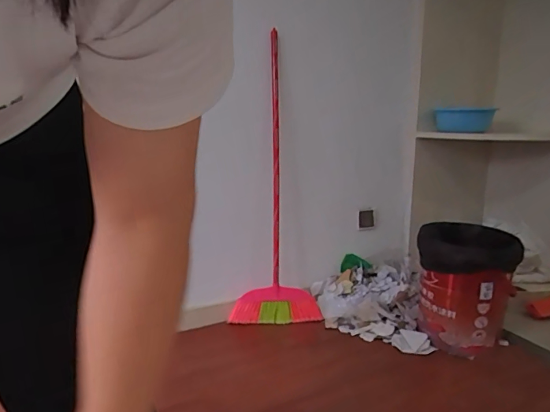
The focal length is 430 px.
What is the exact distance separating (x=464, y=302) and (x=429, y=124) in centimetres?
101.9

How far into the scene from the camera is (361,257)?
1800 mm

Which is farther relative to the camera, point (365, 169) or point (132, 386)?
point (365, 169)

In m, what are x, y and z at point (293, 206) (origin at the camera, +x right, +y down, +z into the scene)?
(0.075, 0.001, 1.794)

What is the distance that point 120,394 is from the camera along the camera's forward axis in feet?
1.074

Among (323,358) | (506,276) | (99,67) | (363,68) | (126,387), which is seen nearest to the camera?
(99,67)

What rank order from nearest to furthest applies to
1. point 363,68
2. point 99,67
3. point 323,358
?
point 99,67
point 323,358
point 363,68

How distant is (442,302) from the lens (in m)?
1.411

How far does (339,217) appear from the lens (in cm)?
184.3

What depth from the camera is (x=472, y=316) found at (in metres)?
1.379

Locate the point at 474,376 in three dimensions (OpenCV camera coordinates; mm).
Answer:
(656, 562, 1429)

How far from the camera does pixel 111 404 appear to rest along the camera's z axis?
325mm

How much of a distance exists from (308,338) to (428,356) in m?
0.413

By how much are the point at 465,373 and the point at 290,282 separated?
703 mm

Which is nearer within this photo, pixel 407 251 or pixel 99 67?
pixel 99 67

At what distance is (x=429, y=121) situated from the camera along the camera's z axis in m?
2.110

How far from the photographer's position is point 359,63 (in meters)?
1.732

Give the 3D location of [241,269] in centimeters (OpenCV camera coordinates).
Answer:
(-12.5, 23.4, 160.6)

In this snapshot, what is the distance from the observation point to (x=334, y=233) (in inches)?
72.07

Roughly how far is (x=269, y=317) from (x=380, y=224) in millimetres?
628

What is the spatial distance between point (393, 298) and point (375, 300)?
6.9 cm

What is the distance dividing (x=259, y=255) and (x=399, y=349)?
0.581 meters

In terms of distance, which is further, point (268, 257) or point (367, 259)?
point (367, 259)
